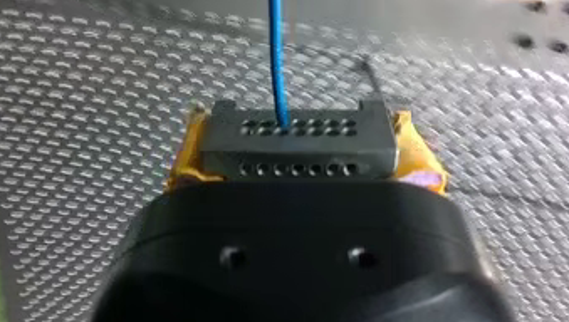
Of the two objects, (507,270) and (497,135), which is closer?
(497,135)

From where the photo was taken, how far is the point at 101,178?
1.665ft

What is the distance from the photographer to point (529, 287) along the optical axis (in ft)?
1.780

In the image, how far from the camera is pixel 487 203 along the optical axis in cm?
49.9

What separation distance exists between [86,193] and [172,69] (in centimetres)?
16.7

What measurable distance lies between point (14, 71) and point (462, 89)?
403mm

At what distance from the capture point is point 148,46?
0.442 metres

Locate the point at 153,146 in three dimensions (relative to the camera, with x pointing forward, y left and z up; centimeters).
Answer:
(48.8, 12.7, 1.4)

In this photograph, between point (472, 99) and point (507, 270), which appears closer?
point (472, 99)

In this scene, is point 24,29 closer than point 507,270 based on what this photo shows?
Yes

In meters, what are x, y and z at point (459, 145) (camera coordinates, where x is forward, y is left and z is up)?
(0.472, -0.163, 0.015)

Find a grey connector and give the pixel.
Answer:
(302, 136)

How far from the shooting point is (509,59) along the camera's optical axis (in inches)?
17.11

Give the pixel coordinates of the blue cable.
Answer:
[276,39]

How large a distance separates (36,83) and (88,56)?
0.059 meters

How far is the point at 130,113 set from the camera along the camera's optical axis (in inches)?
18.61

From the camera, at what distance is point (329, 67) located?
0.444 metres

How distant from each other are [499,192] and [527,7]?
6.87 inches

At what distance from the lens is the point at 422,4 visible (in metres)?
0.417
